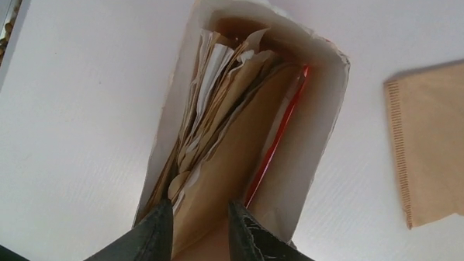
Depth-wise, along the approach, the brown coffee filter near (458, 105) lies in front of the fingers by 9.5 cm.
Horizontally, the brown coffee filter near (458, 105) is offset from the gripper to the right.
